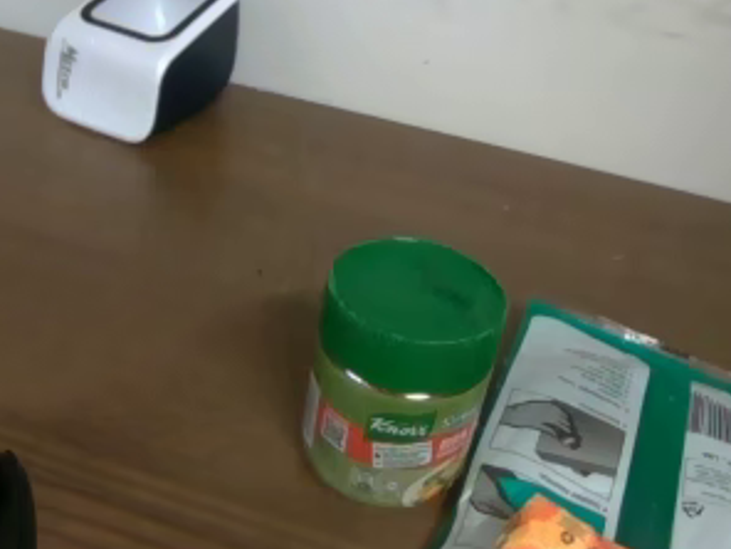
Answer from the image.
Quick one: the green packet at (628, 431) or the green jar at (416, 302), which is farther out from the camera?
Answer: green packet
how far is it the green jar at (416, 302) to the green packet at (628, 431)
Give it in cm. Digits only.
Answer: 12.7
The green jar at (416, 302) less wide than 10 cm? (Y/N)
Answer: Y
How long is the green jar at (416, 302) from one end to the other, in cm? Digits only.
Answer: 9.9
